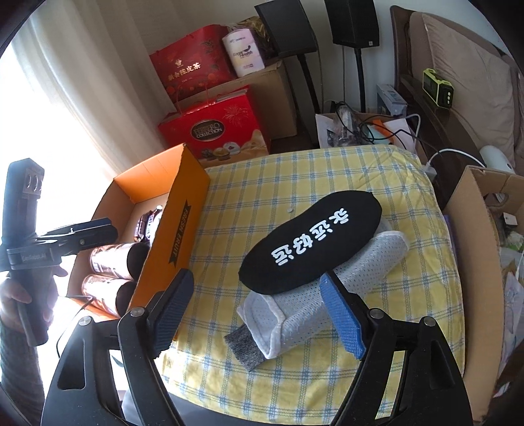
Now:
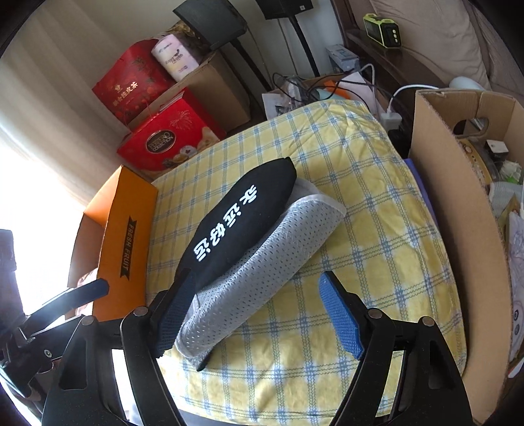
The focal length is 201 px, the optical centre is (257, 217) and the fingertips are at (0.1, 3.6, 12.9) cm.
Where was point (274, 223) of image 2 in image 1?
[363, 247]
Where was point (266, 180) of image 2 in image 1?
[358, 207]
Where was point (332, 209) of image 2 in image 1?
[404, 245]
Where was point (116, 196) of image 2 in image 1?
[178, 176]
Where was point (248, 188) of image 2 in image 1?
[337, 209]
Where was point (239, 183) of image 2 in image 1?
[325, 202]
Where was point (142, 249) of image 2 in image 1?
[190, 236]
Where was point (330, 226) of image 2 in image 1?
[399, 257]
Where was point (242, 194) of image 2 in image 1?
[331, 214]
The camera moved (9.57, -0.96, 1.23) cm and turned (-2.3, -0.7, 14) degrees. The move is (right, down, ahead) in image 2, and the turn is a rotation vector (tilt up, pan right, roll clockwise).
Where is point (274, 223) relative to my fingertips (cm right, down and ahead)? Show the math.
Match in image 1: (363, 247)
Lens distortion: too large to triangulate
Estimated depth: about 16.2 cm
Right of the camera = (x - centre x) * depth / focal length = (274 - 257) * 16.2 / 201 = 1.4 cm
Down from the camera = (y - centre y) * depth / focal length = (223 - 217) * 16.2 / 201 = 0.5 cm
Offset = (right, down, depth) - fingertips = (1.4, 0.5, 16.2) - (0.1, 3.6, 12.9) = (1.3, -3.1, 3.3) cm
Between the fingers? no
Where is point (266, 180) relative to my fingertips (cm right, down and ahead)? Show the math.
Match in image 1: (358, 207)
Lens distortion: too large to triangulate
Estimated depth: about 18.7 cm
Right of the camera = (x - centre x) * depth / focal length = (266 - 257) * 18.7 / 201 = 0.8 cm
Down from the camera = (y - centre y) * depth / focal length = (180 - 217) * 18.7 / 201 = -3.4 cm
Offset = (right, down, depth) - fingertips = (0.8, -3.4, 18.7) - (0.1, 3.6, 12.9) = (0.7, -7.0, 5.8) cm
Between the fingers? no
